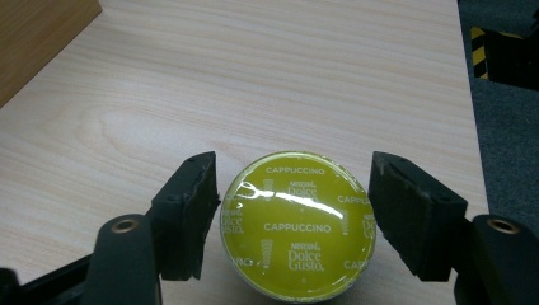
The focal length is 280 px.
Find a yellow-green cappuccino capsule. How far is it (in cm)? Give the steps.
Position in the image: (298, 225)
Edge pixels: (242, 171), (353, 282)
Span in the image = √((353 − 242)² + (282 − 171)²) = 157 px
True span ≈ 4.6 cm
Distance = focal length × true span ÷ span in the image = 280 × 4.6 ÷ 157 = 8.2 cm
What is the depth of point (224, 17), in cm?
21.4
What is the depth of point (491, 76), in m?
1.121
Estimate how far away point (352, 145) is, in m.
0.154
